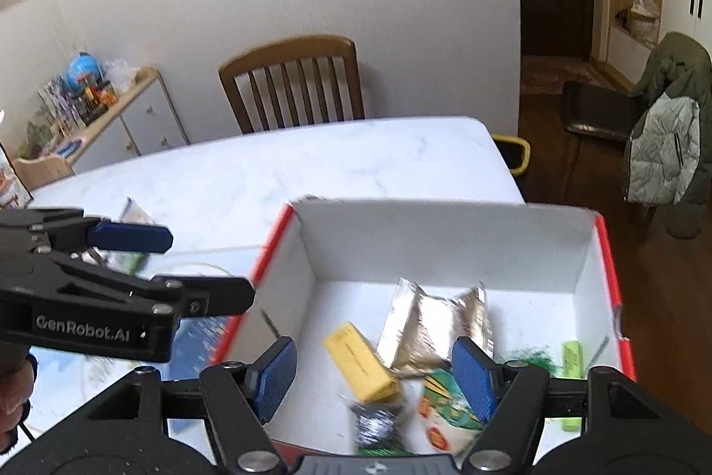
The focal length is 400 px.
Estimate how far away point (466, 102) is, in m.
1.317
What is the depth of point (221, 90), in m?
1.272
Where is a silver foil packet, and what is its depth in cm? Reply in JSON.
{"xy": [427, 321], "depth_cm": 33.6}
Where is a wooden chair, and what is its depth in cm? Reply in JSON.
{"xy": [294, 81], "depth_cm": 118.9}
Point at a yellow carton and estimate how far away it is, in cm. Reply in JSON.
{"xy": [361, 369], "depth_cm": 31.2}
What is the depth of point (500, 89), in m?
1.275
